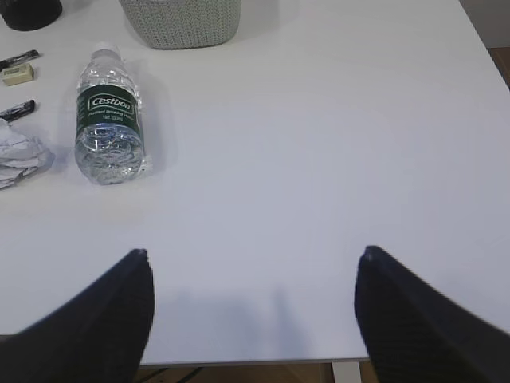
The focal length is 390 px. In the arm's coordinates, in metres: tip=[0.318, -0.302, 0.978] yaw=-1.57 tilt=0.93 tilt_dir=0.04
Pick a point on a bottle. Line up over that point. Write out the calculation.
Bottle: pixel (107, 114)
Where the gripper would land: (262, 340)
Offset right in the image ≈ -0.140 m
Offset up in the image ≈ 0.195 m
Image right, in the arm's axes = (cos(yaw), sin(yaw)) = (cos(-1.57), sin(-1.57)) = (0.001, -1.000)
Image up, in the arm's axes = (-sin(yaw), cos(yaw)) = (1.000, 0.001)
Move = offset right * image right + offset up * image up = -0.140 * (0.001, -1.000) + 0.195 * (1.000, 0.001) = (0.195, 0.140) m
Goal = tip + move = (0.318, -0.302) + (0.195, 0.140) = (0.513, -0.162) m
Length of the move = sqrt(0.195^2 + 0.140^2) = 0.240 m
Lined up before moving (within 0.02 m)? 0.240 >= 0.02, so no
